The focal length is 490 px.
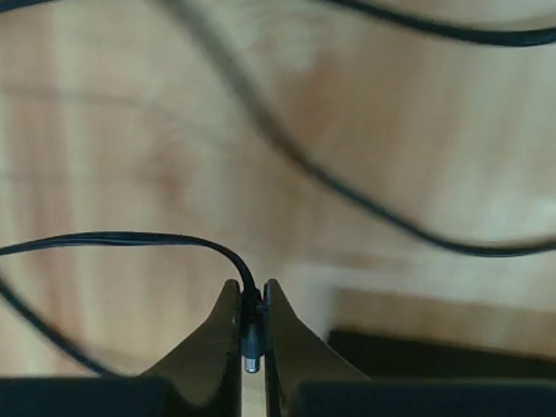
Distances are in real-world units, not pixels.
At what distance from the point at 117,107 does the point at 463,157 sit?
0.339 ft

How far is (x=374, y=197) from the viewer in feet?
0.465

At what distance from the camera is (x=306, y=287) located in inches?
6.34

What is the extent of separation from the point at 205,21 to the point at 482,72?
7.3 cm

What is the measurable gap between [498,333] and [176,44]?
0.422ft

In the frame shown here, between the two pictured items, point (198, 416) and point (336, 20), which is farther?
point (336, 20)

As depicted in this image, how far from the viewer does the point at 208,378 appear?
0.077 meters

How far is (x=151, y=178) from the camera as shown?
0.524 feet

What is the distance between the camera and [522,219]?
0.133 metres

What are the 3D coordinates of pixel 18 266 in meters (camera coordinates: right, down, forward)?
(-0.107, 0.024, 0.195)

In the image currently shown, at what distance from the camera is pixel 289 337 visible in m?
0.099

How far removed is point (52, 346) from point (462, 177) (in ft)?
0.604

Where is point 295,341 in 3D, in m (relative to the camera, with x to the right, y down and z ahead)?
(0.003, 0.027, 0.097)

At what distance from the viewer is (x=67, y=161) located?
166 mm

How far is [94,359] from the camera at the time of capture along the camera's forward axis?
0.679ft

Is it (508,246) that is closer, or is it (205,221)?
(508,246)

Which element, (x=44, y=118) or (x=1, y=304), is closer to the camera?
(x=44, y=118)
